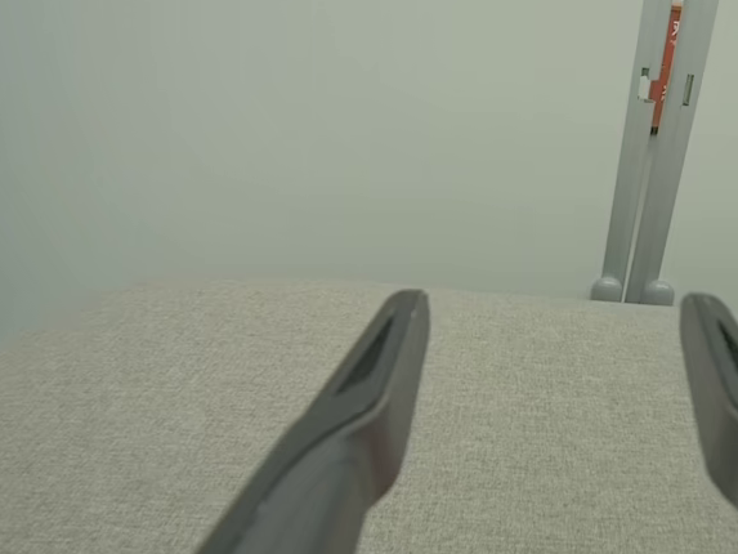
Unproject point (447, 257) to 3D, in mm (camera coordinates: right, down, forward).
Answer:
(100, -27, 805)

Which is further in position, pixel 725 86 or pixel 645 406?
pixel 725 86

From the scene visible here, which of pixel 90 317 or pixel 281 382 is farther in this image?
pixel 90 317

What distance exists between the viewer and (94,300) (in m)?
0.51

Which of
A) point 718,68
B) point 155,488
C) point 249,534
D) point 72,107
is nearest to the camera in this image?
point 249,534

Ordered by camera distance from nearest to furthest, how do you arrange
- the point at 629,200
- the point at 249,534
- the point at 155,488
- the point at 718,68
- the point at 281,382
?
1. the point at 249,534
2. the point at 155,488
3. the point at 281,382
4. the point at 718,68
5. the point at 629,200

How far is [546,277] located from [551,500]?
54.7cm

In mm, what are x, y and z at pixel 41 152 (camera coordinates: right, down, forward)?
(-373, -147, 844)

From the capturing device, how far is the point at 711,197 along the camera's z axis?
27.54 inches

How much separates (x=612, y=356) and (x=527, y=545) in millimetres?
164

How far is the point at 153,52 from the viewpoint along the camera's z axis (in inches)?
30.25

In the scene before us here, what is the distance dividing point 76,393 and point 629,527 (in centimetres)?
29.7

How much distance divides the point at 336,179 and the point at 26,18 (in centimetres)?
36.7

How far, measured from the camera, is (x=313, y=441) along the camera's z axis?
7.9 cm

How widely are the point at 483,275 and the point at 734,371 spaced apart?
2.413 ft

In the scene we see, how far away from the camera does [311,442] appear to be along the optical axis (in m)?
0.08

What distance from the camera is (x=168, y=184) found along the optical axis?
2.736 feet

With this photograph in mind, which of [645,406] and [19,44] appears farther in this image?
[19,44]

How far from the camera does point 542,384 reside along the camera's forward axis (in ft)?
1.16

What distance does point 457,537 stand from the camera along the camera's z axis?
26.2cm

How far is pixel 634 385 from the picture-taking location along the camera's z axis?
1.127ft

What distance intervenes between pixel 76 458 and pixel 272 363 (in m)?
0.10

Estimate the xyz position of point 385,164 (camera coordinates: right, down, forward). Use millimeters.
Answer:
(22, -136, 770)
